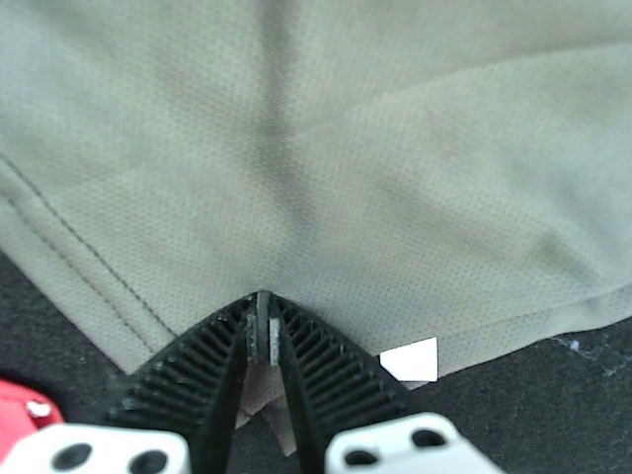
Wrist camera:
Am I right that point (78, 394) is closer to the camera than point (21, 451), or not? Nope.
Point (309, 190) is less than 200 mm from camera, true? Yep.
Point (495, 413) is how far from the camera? Point (495, 413) sits about 139 mm away.
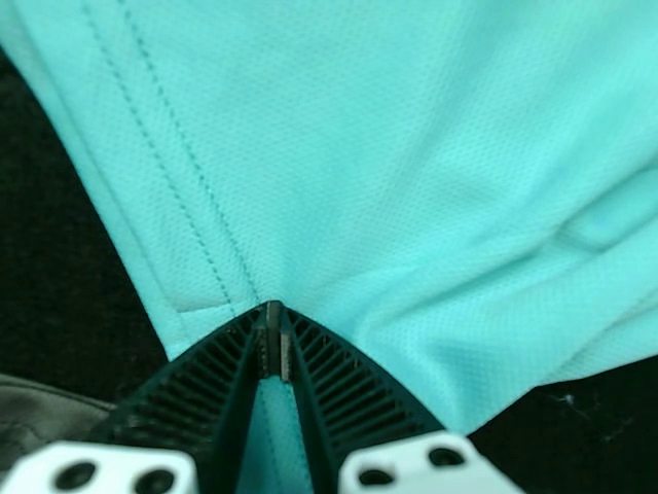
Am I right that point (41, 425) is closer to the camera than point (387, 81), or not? Nope.
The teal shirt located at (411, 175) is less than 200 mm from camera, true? Yep.
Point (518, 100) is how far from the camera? Point (518, 100) sits about 119 mm away.
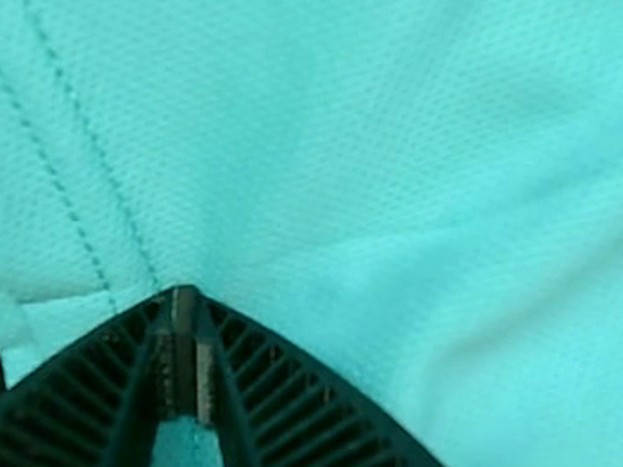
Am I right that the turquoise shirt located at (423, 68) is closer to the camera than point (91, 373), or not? Nope.
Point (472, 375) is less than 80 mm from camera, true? Nope.
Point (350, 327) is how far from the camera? Point (350, 327) sits about 135 mm away.
